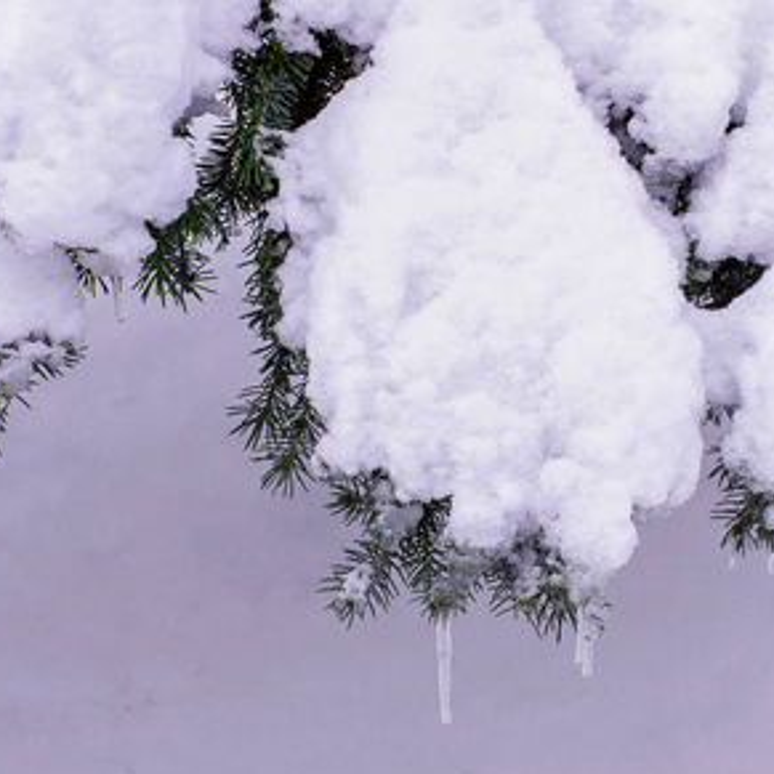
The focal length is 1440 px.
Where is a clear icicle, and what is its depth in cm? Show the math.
Location: (442, 666)
Opposite edges: (442, 615), (445, 724)
Size in pixels = sqrt((445 - 442)^2 + (724 - 615)^2) = 109 px
Real size ≈ 7.6 cm
Depth = focal length * real size / size in pixels = 1440 * 7.6 / 109 = 100.4 cm
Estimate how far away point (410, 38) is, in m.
0.779
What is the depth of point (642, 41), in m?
0.793
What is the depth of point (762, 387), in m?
0.779
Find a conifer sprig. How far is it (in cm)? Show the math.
Location: (442, 565)
Opposite edges: (331, 509), (602, 605)
Size in pixels = sqrt((602 - 331)^2 + (605 - 509)^2) = 288 px
Real size ≈ 16.6 cm
Depth = focal length * real size / size in pixels = 1440 * 16.6 / 288 = 83.0 cm
